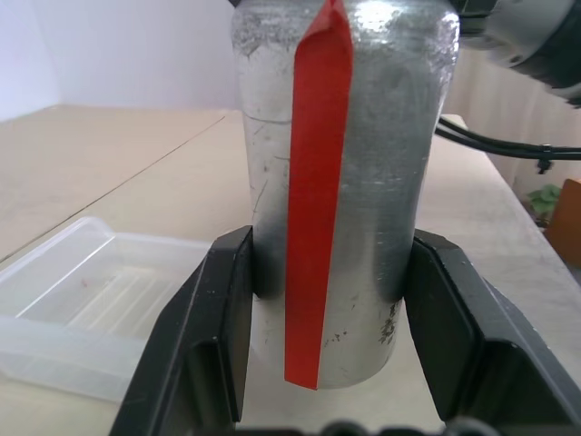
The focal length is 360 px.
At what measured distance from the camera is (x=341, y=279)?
0.08 m

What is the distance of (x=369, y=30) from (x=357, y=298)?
5.5 centimetres

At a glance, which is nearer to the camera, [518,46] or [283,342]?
[283,342]

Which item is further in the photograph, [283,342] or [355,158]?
[283,342]

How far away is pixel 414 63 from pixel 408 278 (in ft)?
0.17

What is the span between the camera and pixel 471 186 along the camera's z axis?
36.0 centimetres

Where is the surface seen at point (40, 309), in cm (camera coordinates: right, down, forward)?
(-14.6, 5.3, 20.1)

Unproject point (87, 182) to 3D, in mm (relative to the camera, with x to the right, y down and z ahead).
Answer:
(-235, -40, 401)

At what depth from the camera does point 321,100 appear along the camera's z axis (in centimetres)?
6.4

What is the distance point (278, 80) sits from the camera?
0.218 ft

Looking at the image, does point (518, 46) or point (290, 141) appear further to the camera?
point (518, 46)

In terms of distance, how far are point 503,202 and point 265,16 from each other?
0.33m

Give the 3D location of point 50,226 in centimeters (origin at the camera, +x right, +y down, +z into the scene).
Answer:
(-21.8, 0.9, 31.4)

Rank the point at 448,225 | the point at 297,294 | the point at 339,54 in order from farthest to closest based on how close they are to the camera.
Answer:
the point at 448,225 > the point at 297,294 > the point at 339,54

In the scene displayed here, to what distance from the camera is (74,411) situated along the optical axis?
157 mm

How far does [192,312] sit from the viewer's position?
0.216ft

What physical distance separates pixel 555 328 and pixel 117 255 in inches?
10.78

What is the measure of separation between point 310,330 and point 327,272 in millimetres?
18

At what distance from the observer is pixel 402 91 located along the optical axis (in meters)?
0.07

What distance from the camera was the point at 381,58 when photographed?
62 mm

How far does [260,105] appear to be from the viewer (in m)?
0.07

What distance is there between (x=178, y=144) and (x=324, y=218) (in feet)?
1.60

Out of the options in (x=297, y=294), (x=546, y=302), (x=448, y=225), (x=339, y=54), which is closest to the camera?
(x=339, y=54)
